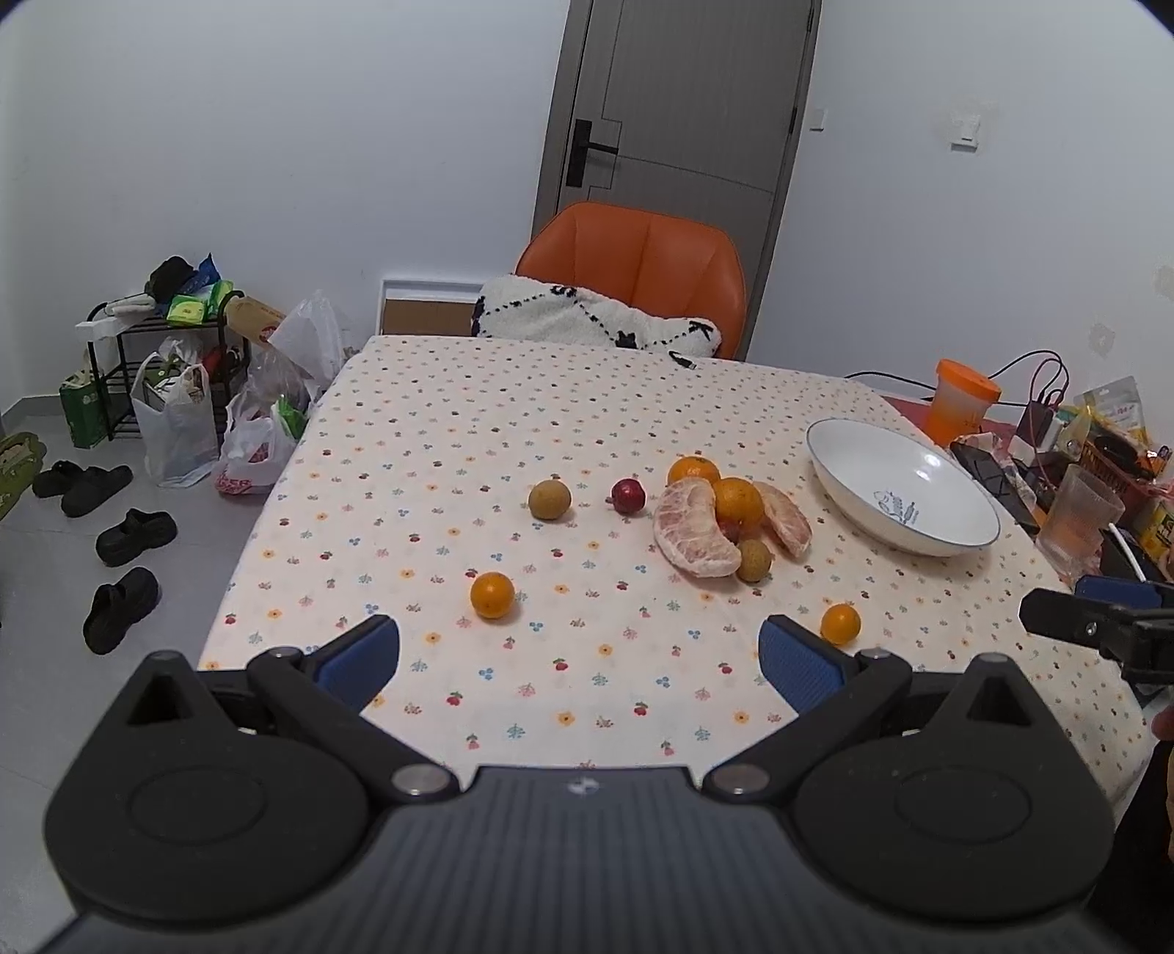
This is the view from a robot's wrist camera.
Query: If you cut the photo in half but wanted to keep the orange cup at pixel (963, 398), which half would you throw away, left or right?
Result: left
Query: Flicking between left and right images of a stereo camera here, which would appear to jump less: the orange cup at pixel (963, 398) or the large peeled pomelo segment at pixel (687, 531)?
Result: the orange cup
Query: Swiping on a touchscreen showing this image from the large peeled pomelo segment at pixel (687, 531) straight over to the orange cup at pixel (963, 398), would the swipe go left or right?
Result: right
